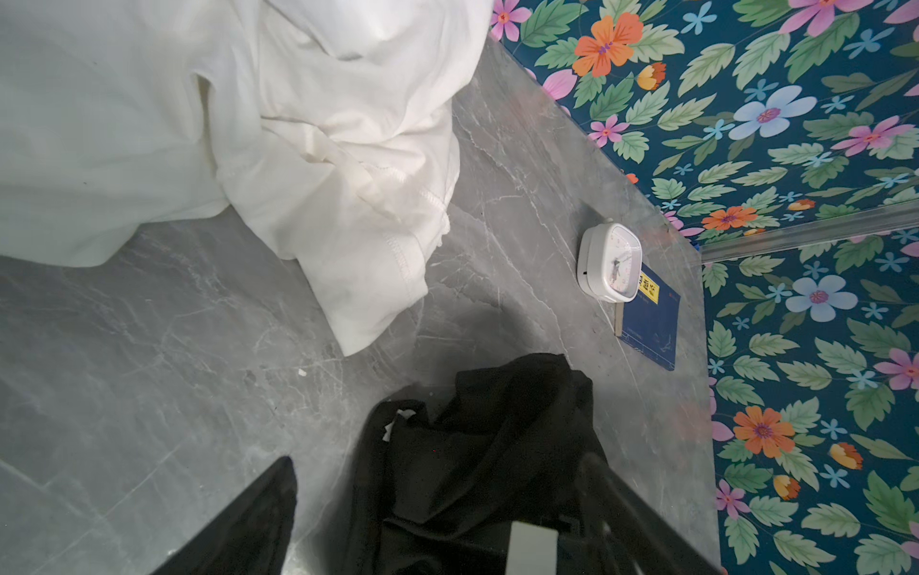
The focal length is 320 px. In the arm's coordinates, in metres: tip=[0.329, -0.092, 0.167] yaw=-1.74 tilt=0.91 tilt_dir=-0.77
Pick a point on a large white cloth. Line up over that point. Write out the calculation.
Large white cloth: at (177, 109)
Spot straight below the gripper: (302, 421)
Gap right in the image ≈ -0.085 m
Gap up in the image ≈ 0.135 m
Image right, in the arm's axes = (cos(yaw), sin(yaw)) = (cos(-1.74), sin(-1.74)) = (-0.168, -0.986)
Image up, in the arm's axes = (-sin(yaw), cos(yaw)) = (0.986, -0.168)
Move = gap right × image right + gap up × image up = -0.085 × (-0.168, -0.986) + 0.135 × (0.986, -0.168) = (0.147, 0.061) m
Target = tip + move = (0.329, -0.092) + (0.147, 0.061) = (0.476, -0.031) m
Length of the move = √(0.147² + 0.061²) = 0.159 m
Lined up before moving (within 0.02 m)? 0.159 ≥ 0.02, so no
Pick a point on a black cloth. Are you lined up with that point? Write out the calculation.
Black cloth: at (476, 470)
Spot straight below the gripper: (302, 421)
Gap right in the image ≈ 0.106 m
Gap up in the image ≈ -0.033 m
Image right, in the arm's axes = (cos(yaw), sin(yaw)) = (cos(-1.74), sin(-1.74)) = (-0.168, -0.986)
Image up, in the arm's axes = (-sin(yaw), cos(yaw)) = (0.986, -0.168)
Move = gap right × image right + gap up × image up = 0.106 × (-0.168, -0.986) + (-0.033) × (0.986, -0.168) = (-0.050, -0.099) m
Target = tip + move = (0.329, -0.092) + (-0.050, -0.099) = (0.279, -0.191) m
Length of the move = √((-0.050)² + (-0.099)²) = 0.111 m
Lined up (within 0.02 m)? 0.111 ≥ 0.02, so no
